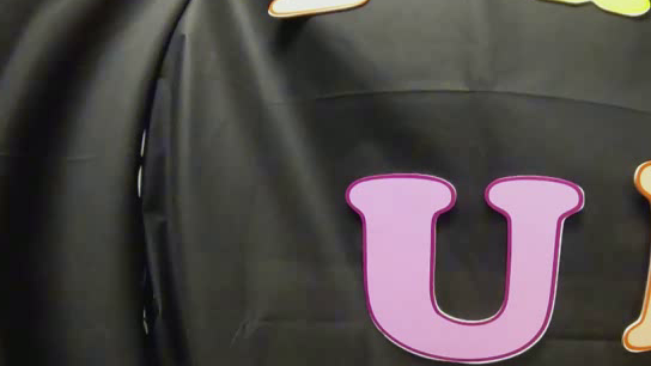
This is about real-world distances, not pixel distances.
Operator: Please determine how far apart point 554,111 and point 342,361 are. Roughly is fine.
Robot: 47 cm
Operator: Estimate the distance from the camera to point 554,111. Roughly is fine.
Robot: 43 cm
Operator: Camera distance of point 193,254? Roughly is fine.
Robot: 51 cm
Operator: Could you estimate how far point 596,270 is from the camera? Roughly is fine.
Robot: 37 cm
Operator: How much is the distance from point 452,78 to point 127,281? Roughly is fine.
Robot: 53 cm
Operator: Camera distance of point 342,361? Roughly is fine.
Robot: 45 cm
Operator: How far is point 596,270 from point 193,254? Roughly is fine.
Robot: 54 cm
Operator: Estimate the distance from the camera to point 127,281. Roughly is fine.
Robot: 46 cm
